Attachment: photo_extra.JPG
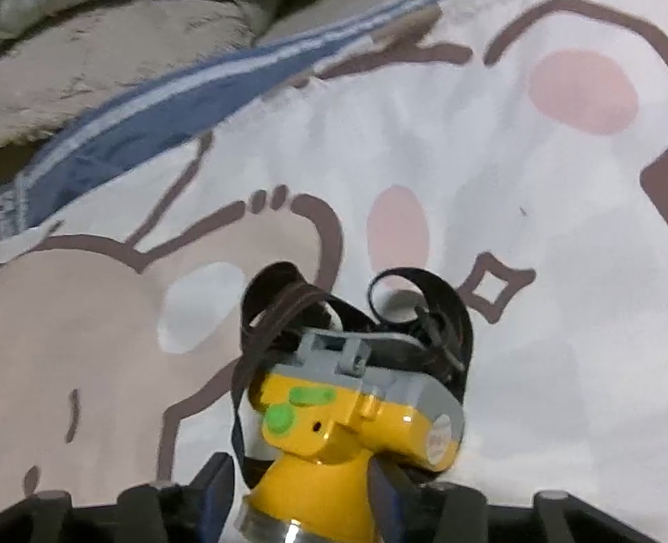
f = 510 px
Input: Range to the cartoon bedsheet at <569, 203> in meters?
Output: about 0.182 m
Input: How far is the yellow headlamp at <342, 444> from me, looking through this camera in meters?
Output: about 0.153 m
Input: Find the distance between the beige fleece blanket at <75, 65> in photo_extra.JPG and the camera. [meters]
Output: about 0.358 m
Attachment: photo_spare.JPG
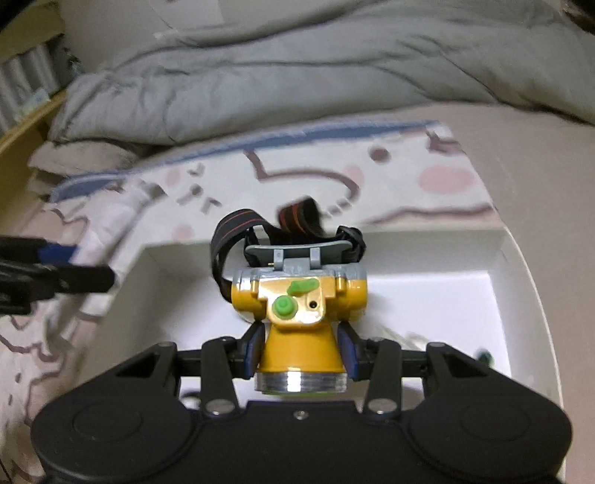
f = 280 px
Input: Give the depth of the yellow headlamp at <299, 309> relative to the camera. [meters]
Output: about 0.116 m
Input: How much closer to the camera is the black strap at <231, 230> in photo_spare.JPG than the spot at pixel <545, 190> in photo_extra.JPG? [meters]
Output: 0.045 m
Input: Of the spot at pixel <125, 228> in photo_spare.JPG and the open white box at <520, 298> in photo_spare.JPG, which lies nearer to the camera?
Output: the open white box at <520, 298> in photo_spare.JPG
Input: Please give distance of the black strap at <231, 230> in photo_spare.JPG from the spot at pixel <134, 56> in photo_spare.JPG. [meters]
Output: about 0.935 m
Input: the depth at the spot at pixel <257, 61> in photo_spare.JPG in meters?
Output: about 0.485 m
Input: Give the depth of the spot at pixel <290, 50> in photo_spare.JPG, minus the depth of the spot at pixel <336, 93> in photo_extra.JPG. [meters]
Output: 0.197 m
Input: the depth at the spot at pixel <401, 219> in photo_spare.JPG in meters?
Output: about 0.257 m
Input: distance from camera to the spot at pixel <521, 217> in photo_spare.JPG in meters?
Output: about 0.235 m
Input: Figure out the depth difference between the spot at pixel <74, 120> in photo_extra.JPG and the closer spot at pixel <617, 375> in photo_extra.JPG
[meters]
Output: about 0.216 m
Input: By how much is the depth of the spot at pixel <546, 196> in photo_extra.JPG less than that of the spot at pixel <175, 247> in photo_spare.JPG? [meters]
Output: 0.043 m
